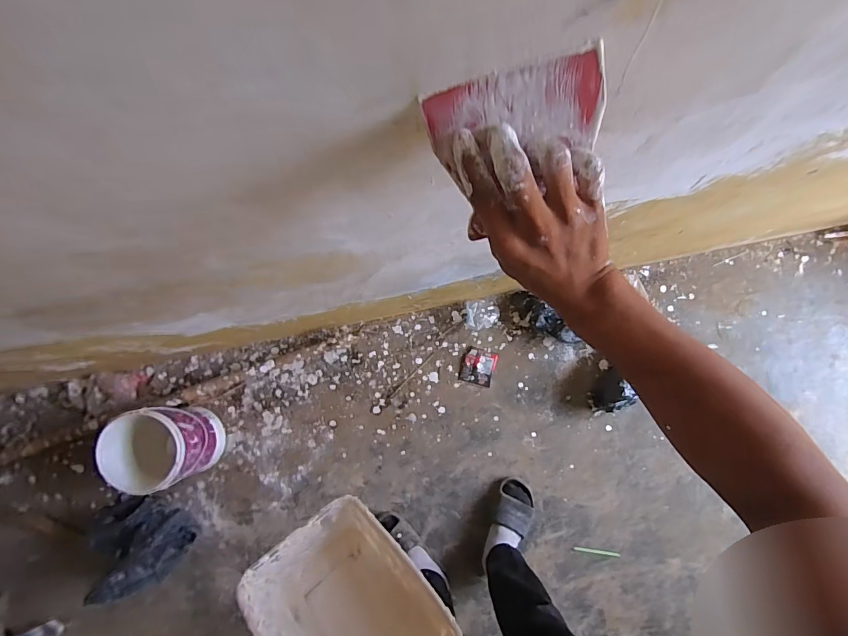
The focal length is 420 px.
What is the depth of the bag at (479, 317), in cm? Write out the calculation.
Opposite edges: (463, 314), (500, 314)
Actual span ~ 9.7 cm
Apparent span = 500 - 463 = 37 px
Depth = focal length * actual span / apparent span = 420 * 9.7 / 37 = 110.1 cm
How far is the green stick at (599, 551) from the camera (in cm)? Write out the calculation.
Opposite edges: (573, 548), (620, 556)
Actual span ~ 13.2 cm
Apparent span = sqrt((620 - 573)**2 + (556 - 548)**2) = 48 px
Depth = focal length * actual span / apparent span = 420 * 13.2 / 48 = 115.5 cm
